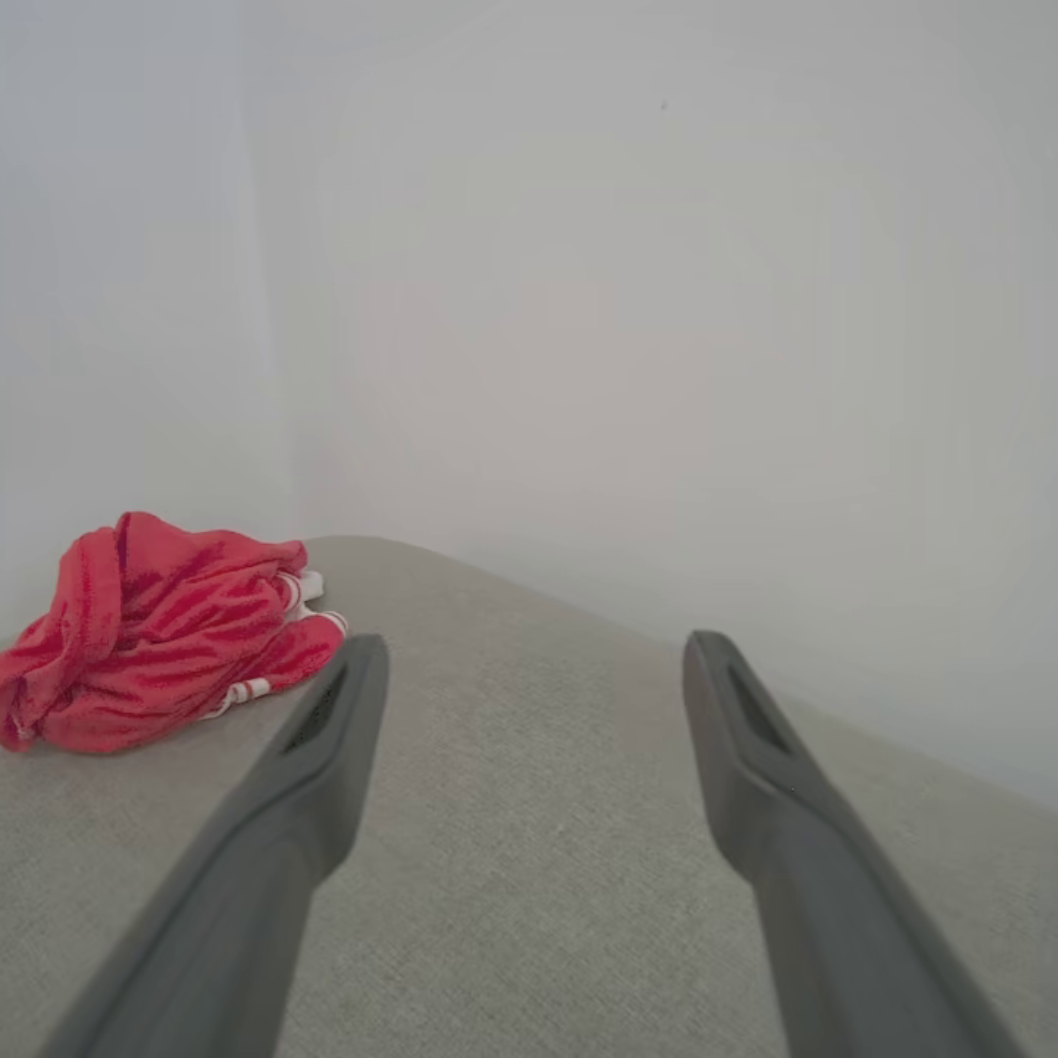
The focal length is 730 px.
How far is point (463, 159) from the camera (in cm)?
65.1
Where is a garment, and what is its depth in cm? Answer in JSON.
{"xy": [146, 634], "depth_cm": 37.1}
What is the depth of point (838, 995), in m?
0.06
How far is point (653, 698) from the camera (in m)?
0.43
